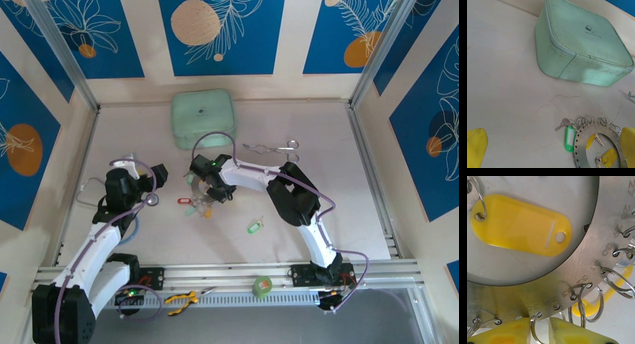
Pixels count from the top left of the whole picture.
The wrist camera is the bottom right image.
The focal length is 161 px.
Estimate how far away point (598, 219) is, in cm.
8.1
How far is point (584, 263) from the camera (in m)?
0.09
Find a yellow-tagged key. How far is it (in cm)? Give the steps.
Position in the image: (518, 225)
Edges: (471, 212), (569, 242)
Apparent span = √((569 - 471)² + (242 - 212)²) = 102 px
Actual span ≈ 4.9 cm
Distance from the camera = focal length · actual span / apparent span = 161 · 4.9 / 102 = 7.7 cm
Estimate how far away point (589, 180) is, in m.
0.08
